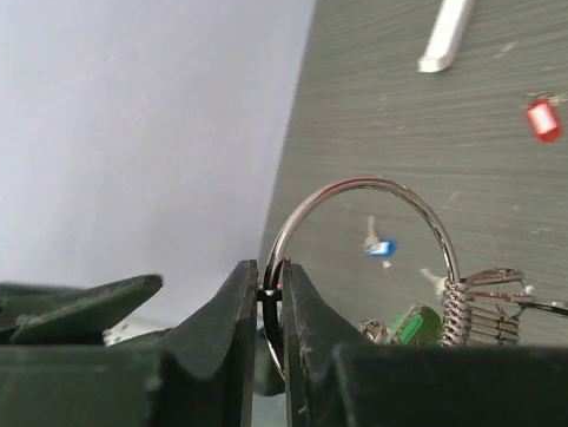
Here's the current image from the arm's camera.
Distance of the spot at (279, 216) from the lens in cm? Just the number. 84.3
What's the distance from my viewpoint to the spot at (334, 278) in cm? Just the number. 69.1
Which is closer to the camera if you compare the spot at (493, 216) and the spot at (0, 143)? spot at (493, 216)
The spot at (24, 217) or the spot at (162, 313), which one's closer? spot at (24, 217)
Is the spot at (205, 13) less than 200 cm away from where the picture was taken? Yes
